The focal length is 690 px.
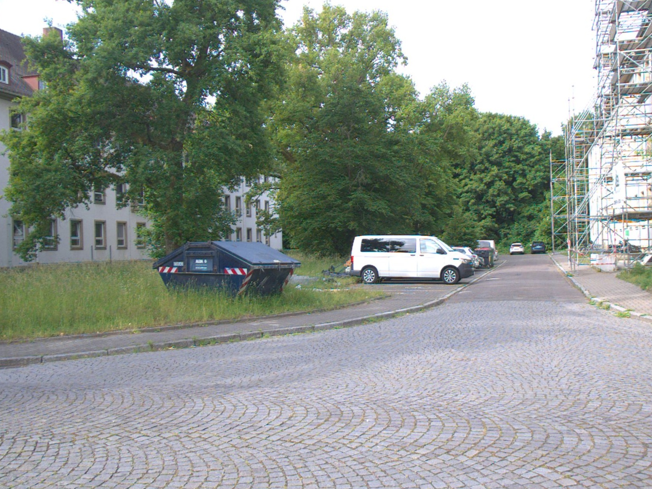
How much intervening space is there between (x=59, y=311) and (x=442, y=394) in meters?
10.1

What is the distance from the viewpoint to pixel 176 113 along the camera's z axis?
3670 cm

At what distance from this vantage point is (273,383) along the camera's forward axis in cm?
783

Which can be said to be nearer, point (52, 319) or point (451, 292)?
point (52, 319)

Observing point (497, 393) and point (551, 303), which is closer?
point (497, 393)

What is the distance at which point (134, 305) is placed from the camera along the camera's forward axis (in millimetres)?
14610

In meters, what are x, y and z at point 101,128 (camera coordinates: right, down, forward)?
(-11.40, -5.62, 35.18)

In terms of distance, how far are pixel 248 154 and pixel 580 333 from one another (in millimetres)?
24822

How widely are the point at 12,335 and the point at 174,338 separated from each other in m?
3.11

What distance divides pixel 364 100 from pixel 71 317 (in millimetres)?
33290

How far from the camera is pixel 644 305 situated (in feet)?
51.4

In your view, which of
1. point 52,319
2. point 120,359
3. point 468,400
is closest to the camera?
point 468,400

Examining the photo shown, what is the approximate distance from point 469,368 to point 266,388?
2553 mm

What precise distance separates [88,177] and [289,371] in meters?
32.8

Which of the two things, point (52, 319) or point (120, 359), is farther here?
point (52, 319)

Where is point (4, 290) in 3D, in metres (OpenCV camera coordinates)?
(-7.73, 1.06, 16.77)

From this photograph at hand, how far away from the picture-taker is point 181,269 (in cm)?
1739

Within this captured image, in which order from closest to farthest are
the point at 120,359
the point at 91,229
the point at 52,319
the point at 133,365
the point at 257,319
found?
1. the point at 133,365
2. the point at 120,359
3. the point at 52,319
4. the point at 257,319
5. the point at 91,229

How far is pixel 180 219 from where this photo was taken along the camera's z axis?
107ft

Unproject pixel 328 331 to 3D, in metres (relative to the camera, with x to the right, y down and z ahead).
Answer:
(0.04, 1.66, 13.81)

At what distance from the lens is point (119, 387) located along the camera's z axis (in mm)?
8039

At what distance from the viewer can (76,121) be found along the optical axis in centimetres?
3357

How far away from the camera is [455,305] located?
17.6m
